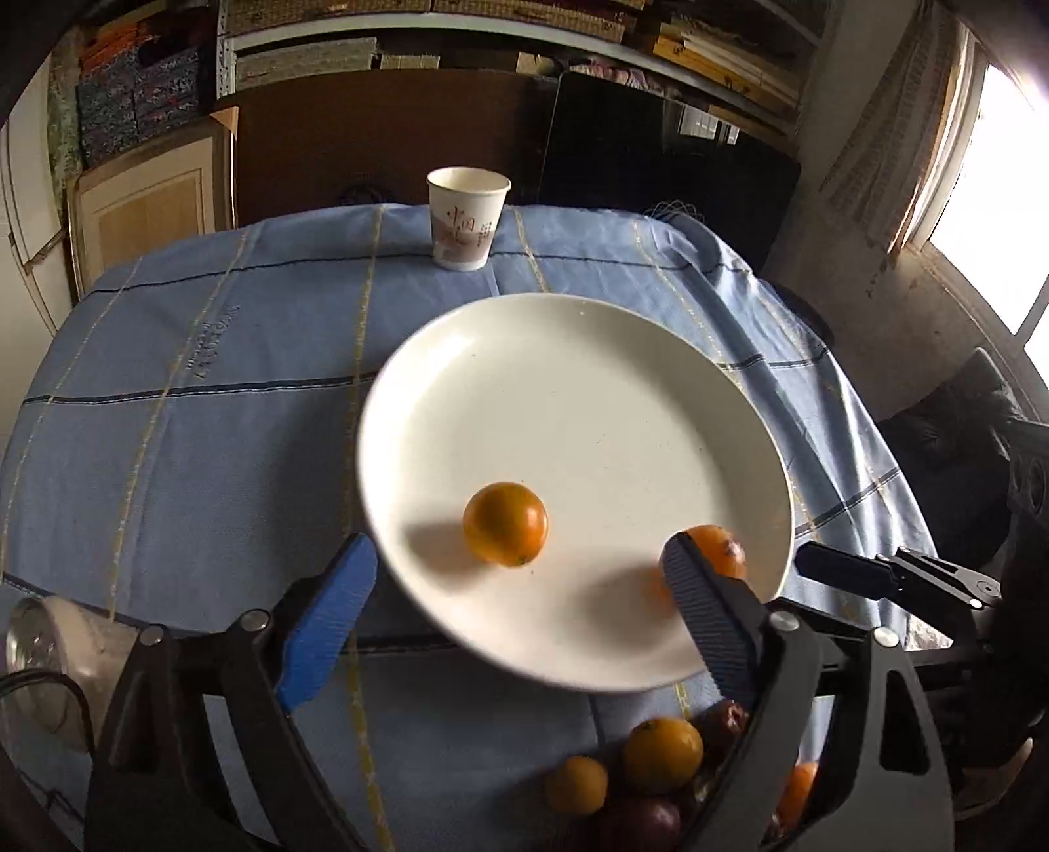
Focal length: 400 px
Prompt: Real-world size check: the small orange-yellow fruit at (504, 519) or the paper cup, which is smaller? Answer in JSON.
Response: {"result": "small orange-yellow fruit"}

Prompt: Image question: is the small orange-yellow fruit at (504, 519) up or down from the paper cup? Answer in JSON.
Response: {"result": "down"}

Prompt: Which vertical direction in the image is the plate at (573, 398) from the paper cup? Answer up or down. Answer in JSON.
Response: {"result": "down"}

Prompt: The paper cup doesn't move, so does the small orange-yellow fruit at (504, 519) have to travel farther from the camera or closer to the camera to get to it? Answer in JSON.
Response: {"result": "farther"}

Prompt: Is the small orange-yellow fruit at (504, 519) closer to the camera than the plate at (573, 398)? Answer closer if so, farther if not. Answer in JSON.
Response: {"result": "closer"}

